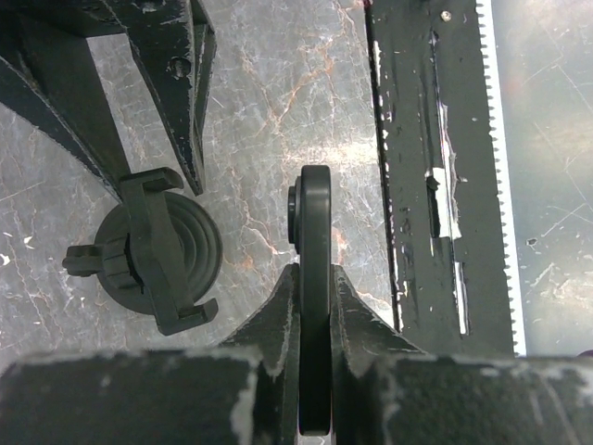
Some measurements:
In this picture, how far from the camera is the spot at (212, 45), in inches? Approximately 8.0 inches.
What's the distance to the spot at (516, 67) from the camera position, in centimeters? Approximately 39.9 centimeters.
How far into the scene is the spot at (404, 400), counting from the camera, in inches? Approximately 1.3 inches.
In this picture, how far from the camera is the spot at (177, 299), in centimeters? Approximately 19.0 centimeters.
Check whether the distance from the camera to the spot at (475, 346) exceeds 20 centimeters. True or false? True.
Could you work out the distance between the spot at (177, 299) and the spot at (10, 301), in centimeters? Approximately 27.6 centimeters.
